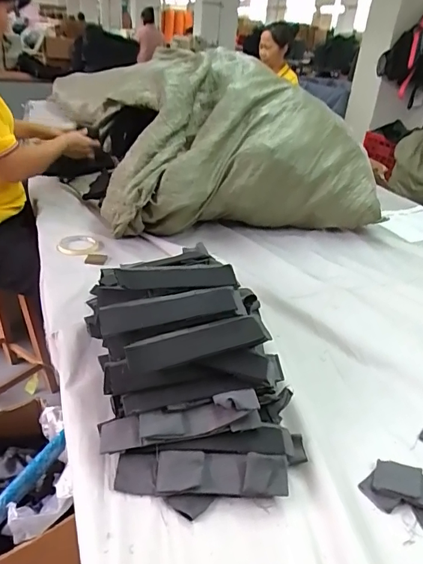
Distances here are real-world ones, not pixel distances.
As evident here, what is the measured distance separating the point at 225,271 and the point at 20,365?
128.2 cm

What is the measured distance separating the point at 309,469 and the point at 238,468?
0.305ft

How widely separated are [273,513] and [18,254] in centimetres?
92.8

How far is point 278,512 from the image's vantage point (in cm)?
49.7

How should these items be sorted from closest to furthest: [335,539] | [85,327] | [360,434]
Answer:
[335,539]
[360,434]
[85,327]

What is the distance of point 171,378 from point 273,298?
0.36 meters

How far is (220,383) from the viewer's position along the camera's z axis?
56.8 cm

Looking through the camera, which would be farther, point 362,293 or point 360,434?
point 362,293

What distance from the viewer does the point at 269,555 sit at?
17.79 inches

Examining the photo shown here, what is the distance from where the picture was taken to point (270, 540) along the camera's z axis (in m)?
0.47

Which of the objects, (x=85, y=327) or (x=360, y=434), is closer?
(x=360, y=434)

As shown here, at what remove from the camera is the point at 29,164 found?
1124 mm

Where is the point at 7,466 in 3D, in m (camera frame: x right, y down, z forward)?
(-0.501, 0.454, 1.077)

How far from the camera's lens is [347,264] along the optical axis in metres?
1.05

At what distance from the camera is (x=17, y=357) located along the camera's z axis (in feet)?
5.63

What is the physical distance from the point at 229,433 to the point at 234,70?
3.400 feet

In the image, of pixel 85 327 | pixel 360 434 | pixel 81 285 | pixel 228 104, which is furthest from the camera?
pixel 228 104

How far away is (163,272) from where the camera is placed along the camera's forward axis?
2.114ft

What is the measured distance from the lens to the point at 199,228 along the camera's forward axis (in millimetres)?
1149

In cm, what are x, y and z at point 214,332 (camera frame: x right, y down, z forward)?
(0.4, 6.8, 58.5)

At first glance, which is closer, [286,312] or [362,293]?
[286,312]

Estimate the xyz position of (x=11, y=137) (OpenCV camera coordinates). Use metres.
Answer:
(-0.494, -0.354, 1.081)

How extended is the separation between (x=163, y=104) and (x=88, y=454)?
2.732 feet
